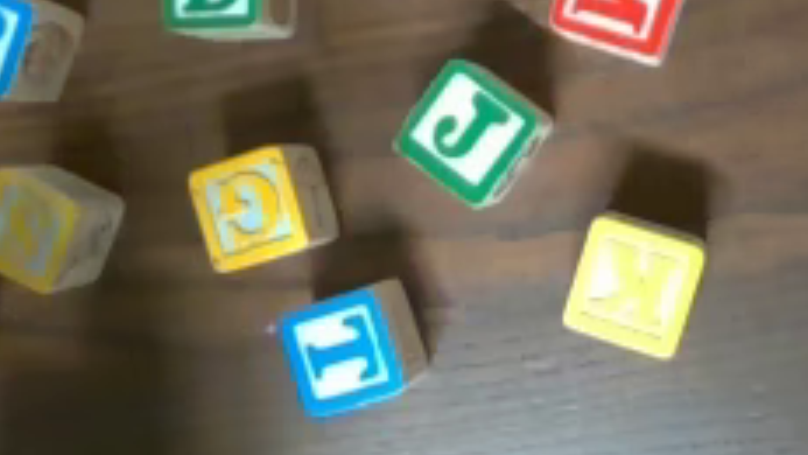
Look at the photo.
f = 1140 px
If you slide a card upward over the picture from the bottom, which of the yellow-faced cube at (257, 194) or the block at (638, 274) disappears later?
The yellow-faced cube.

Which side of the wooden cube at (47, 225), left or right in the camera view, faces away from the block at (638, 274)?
Left.

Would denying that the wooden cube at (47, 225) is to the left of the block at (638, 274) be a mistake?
Yes.

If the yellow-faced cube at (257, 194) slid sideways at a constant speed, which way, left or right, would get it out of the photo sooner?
Left.

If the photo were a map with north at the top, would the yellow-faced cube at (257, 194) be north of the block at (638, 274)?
Yes.

